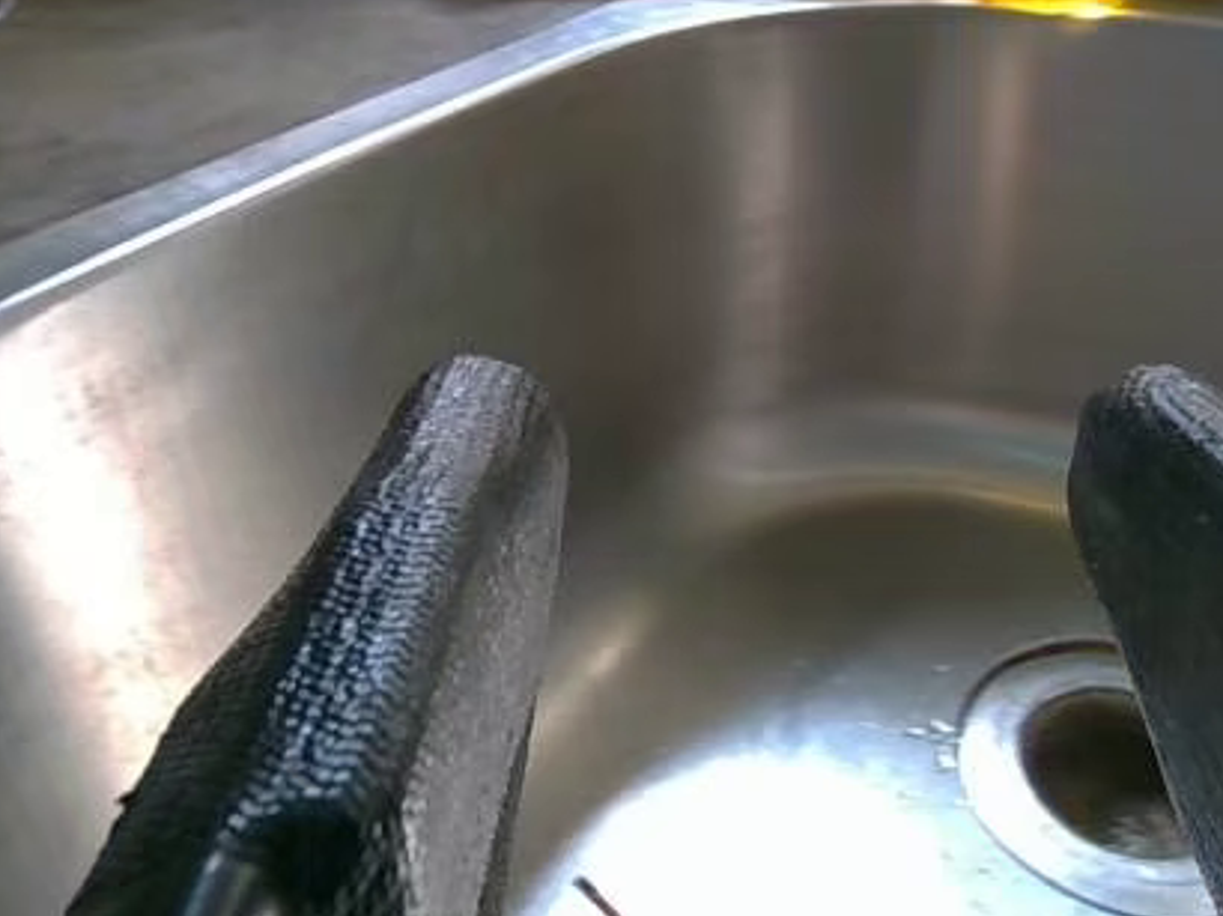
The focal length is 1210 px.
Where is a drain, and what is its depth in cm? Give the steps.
Location: (1093, 774)
Endpoints: (1017, 657), (1111, 912)
Apparent size = √((1111 − 1017)² + (912 − 657)²) = 272 px
Actual size ≈ 8.9 cm
Distance = focal length × actual size ÷ apparent size = 1210 × 8.9 ÷ 272 = 39.6 cm
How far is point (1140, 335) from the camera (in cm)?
46.0
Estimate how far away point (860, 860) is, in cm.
35.6
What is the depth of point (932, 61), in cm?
44.3
